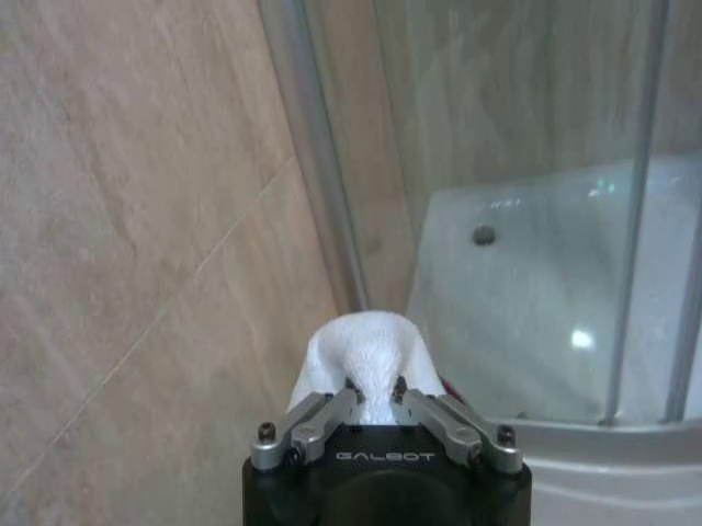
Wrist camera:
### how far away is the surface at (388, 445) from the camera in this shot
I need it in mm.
About 126 mm from the camera.

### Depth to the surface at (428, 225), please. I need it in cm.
Depth: 46.1 cm.

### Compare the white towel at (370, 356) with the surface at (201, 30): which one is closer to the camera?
The white towel at (370, 356) sits closer.

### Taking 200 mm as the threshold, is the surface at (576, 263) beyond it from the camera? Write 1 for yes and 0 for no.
1

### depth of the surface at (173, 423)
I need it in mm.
Roughly 268 mm from the viewpoint.

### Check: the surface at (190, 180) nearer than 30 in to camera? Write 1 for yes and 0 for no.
1

